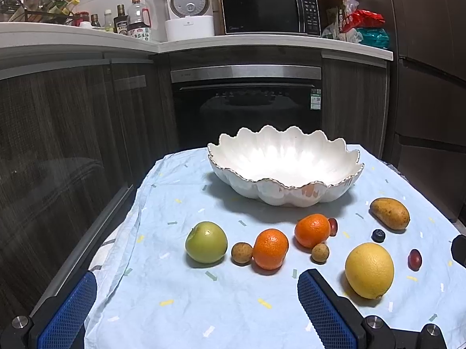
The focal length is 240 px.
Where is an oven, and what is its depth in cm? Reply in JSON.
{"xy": [246, 106], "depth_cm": 87.8}
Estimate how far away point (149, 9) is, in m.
0.791
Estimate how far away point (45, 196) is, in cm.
32.4
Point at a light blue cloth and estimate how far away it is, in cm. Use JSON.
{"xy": [200, 328], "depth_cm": 20.4}
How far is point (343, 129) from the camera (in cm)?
85.5
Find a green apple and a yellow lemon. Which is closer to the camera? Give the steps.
Green apple: pixel (206, 242), depth ≈ 26.2 cm
Yellow lemon: pixel (369, 270), depth ≈ 18.5 cm
Comparison: 18.5 < 26.2
Answer: yellow lemon
